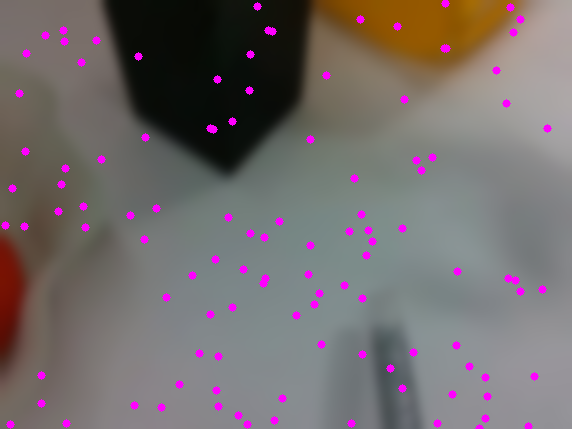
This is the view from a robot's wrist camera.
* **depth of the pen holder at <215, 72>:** 0.235 meters
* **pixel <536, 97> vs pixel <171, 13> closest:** pixel <171, 13>
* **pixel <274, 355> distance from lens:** 0.248 meters
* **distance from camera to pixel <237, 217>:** 0.285 meters
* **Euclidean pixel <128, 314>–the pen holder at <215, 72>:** 0.118 meters
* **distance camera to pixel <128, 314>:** 0.256 meters
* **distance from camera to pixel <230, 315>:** 0.257 meters
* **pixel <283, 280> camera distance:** 0.267 meters
